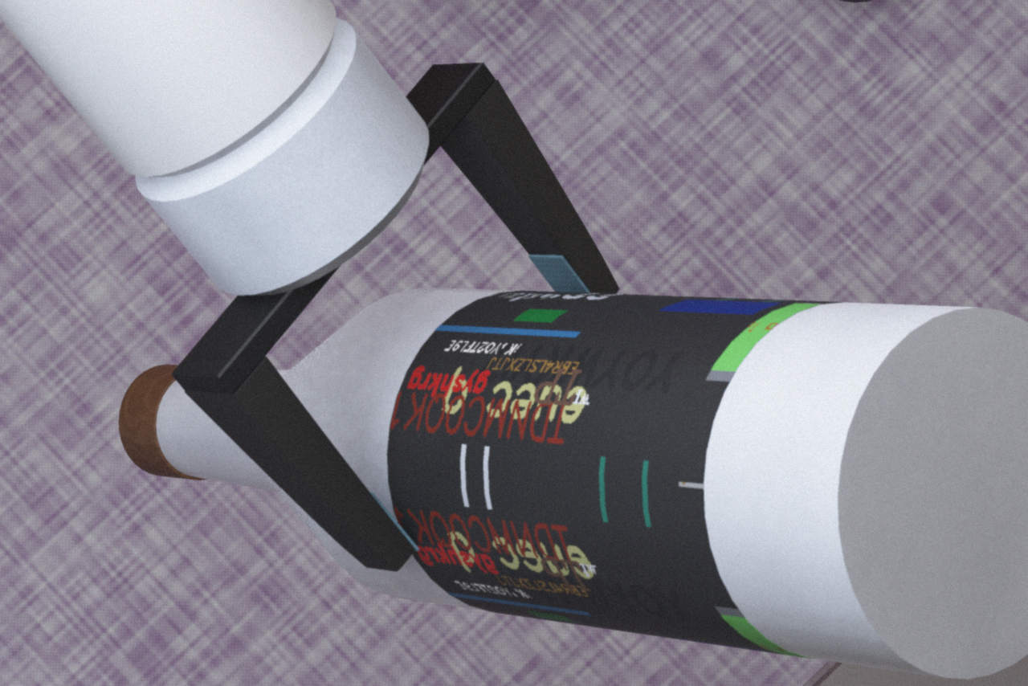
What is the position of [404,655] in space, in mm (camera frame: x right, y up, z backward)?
(-34, -97, -1166)

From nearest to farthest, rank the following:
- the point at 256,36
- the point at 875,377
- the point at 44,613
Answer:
the point at 875,377 < the point at 256,36 < the point at 44,613

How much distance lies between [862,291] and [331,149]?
40.7 cm

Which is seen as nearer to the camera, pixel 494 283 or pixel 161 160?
pixel 161 160

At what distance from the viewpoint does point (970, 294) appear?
1185 mm

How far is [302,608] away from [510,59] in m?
0.190

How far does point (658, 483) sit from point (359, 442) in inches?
4.20

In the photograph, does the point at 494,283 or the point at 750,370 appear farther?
the point at 494,283

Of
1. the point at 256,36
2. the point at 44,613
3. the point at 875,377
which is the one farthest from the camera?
the point at 44,613

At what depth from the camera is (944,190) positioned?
1.192 meters

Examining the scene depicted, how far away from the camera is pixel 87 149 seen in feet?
3.949

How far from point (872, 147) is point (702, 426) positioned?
43.7 cm

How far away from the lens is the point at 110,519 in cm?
117.8

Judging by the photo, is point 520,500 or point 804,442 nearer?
point 804,442

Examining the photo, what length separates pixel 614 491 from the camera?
0.793 m

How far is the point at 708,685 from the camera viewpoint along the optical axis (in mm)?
1161

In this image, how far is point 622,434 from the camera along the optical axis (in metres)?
0.793

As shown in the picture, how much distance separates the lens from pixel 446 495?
2.758ft

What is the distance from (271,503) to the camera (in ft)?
3.862

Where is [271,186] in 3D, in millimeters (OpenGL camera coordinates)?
(-52, 34, -807)

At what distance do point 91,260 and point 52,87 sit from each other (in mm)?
59

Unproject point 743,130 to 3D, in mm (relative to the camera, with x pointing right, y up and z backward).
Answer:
(74, 68, -1199)

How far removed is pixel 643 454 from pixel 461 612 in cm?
38.9
